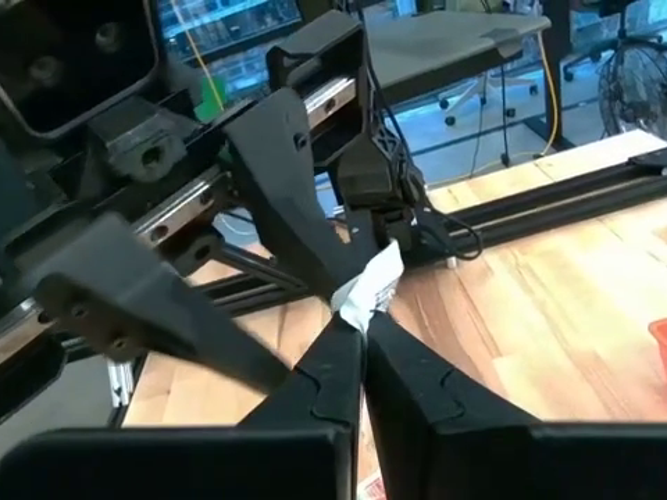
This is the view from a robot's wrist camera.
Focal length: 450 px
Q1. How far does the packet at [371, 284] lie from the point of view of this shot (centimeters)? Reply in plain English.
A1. The distance between the lens and the packet at [371, 284] is 11.1 centimeters.

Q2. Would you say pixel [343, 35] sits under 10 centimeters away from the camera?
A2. nope

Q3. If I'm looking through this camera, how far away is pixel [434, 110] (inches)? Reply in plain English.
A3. Pixel [434, 110] sits 134.0 inches from the camera.

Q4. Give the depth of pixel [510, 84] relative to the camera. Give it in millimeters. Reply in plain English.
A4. The range from the camera to pixel [510, 84] is 3210 millimeters.

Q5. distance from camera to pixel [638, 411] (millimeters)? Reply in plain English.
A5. Measured from the camera, pixel [638, 411] is 352 millimeters away.

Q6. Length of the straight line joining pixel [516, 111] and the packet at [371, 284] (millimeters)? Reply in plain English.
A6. Going straight from pixel [516, 111] to the packet at [371, 284] covers 3227 millimeters.

